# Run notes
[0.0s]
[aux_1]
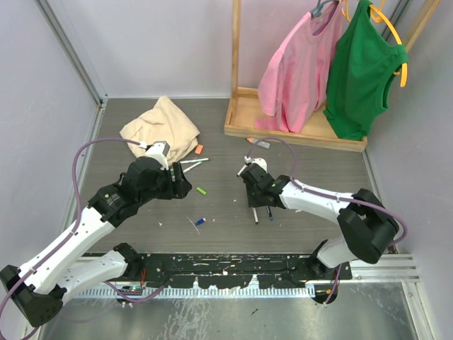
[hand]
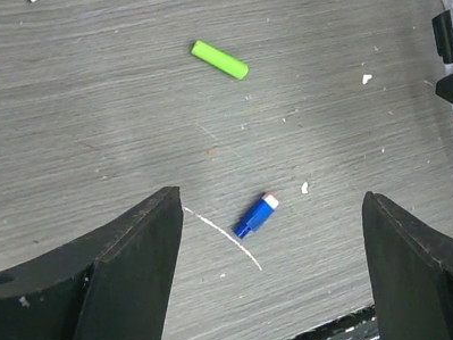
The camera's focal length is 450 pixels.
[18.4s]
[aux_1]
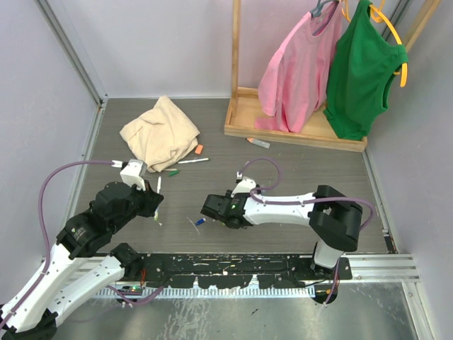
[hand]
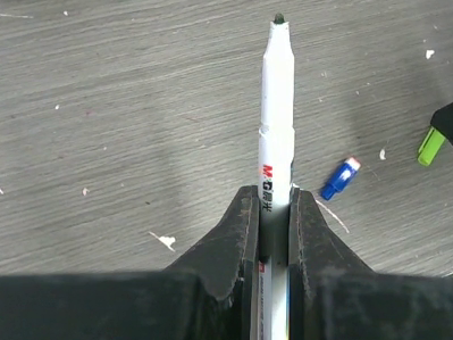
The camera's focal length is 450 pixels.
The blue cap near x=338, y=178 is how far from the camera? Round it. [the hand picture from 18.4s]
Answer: As far as I can tell, the blue cap near x=338, y=178 is 0.35 m from the camera.
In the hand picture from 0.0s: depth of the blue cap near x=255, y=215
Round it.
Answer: The blue cap near x=255, y=215 lies at roughly 0.33 m from the camera.
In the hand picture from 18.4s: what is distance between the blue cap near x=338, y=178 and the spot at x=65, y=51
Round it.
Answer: A straight line from the blue cap near x=338, y=178 to the spot at x=65, y=51 would be 0.23 m long.
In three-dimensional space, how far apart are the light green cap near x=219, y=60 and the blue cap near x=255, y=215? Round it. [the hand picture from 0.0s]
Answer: The estimated distance from the blue cap near x=255, y=215 to the light green cap near x=219, y=60 is 0.12 m.
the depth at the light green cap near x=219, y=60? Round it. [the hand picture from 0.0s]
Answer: The estimated depth of the light green cap near x=219, y=60 from the camera is 0.32 m.
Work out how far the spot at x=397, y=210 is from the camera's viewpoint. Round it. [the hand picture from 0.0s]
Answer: Measured from the camera, the spot at x=397, y=210 is 0.12 m away.
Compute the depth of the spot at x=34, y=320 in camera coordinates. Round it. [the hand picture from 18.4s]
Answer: The camera is separated from the spot at x=34, y=320 by 0.03 m.
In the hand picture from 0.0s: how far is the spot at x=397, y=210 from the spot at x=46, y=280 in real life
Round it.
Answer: In the real scene, the spot at x=46, y=280 and the spot at x=397, y=210 are separated by 0.09 m, point to point.
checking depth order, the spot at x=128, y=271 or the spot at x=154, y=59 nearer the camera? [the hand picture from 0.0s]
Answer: Of the spot at x=128, y=271 and the spot at x=154, y=59, the shallower in depth is the spot at x=128, y=271.
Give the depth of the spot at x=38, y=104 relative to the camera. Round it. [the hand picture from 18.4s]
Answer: Looking through the camera, the spot at x=38, y=104 is about 0.34 m away.
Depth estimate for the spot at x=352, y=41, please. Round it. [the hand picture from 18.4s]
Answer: The spot at x=352, y=41 lies at roughly 0.37 m from the camera.
